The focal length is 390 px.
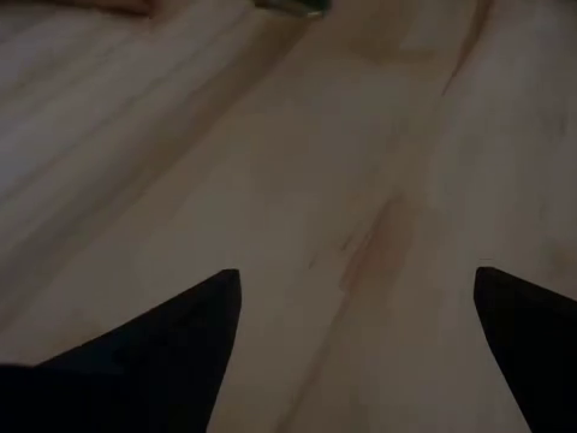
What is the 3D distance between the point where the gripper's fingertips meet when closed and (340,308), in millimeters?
76

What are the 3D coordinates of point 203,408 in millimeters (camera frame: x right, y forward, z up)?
(-18, 84, -41)

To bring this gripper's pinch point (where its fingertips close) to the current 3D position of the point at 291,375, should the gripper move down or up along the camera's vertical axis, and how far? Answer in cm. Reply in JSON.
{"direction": "down", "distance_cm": 4.6}

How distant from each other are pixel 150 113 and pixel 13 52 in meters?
0.100

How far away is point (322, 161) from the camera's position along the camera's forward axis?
0.231m

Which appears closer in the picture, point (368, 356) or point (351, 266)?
point (368, 356)

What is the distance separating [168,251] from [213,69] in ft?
0.463

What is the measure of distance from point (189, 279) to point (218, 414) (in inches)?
2.33

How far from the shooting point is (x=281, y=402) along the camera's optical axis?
6.15 inches

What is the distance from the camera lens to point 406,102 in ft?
0.891

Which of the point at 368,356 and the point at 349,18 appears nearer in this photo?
the point at 368,356

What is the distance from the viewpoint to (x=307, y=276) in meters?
0.189

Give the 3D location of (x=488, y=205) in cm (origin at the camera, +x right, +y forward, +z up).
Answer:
(12.1, 22.4, 0.7)

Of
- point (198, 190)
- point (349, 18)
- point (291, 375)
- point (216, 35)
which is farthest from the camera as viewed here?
point (349, 18)

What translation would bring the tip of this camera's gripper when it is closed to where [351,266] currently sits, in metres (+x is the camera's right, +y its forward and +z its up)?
(0.012, 0.086, -0.005)

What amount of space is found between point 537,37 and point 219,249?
1.192 feet

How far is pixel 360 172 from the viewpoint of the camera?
9.05 inches

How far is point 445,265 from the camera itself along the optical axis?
198mm

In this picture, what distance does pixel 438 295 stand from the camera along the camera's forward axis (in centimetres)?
18.8

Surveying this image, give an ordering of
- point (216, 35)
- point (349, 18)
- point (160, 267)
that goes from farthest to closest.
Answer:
point (349, 18)
point (216, 35)
point (160, 267)

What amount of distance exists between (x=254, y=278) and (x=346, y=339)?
5.1 centimetres

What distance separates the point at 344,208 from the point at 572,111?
223 mm

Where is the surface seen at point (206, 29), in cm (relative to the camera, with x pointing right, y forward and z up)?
(-6.0, 29.5, 13.8)

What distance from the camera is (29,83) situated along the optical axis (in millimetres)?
244

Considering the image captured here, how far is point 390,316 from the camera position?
0.590 ft

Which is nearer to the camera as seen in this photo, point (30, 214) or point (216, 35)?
point (30, 214)

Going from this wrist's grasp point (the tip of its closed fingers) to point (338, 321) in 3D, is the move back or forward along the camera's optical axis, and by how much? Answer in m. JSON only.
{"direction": "forward", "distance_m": 0.069}
